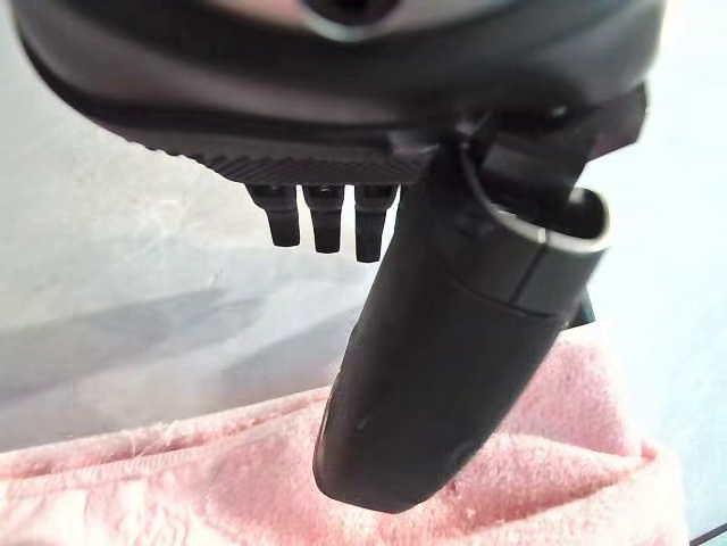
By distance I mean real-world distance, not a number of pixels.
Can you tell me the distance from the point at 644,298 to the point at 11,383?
1.365ft

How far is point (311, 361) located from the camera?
0.215 m

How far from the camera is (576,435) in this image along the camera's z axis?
177 mm

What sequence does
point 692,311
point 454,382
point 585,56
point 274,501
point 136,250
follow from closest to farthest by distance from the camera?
point 585,56, point 454,382, point 274,501, point 136,250, point 692,311

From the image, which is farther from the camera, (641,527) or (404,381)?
(641,527)

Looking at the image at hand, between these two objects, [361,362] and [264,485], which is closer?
[361,362]

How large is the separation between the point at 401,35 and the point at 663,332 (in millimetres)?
324

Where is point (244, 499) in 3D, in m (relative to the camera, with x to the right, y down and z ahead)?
(-0.053, 0.094, 0.150)

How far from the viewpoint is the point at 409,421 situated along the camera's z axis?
0.072 meters

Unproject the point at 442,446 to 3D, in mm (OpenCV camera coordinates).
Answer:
(16, 35, 74)

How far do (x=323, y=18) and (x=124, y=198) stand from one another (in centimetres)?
21.7

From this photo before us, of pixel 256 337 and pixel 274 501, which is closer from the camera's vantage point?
pixel 274 501

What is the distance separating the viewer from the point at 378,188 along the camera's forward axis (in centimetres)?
12.7

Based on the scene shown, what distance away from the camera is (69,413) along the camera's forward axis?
18.8cm

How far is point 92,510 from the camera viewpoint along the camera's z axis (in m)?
0.136

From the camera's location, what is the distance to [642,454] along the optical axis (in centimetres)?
17.6

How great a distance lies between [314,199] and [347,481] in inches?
4.17

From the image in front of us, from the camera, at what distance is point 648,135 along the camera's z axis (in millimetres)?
278

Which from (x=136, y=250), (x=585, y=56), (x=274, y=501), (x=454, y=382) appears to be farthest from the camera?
(x=136, y=250)

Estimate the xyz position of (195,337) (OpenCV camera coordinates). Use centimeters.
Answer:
(-10.1, 3.2, 20.4)

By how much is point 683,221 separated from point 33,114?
46.2cm

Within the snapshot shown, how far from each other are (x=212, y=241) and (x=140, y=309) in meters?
0.057

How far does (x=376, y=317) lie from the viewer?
0.227 feet
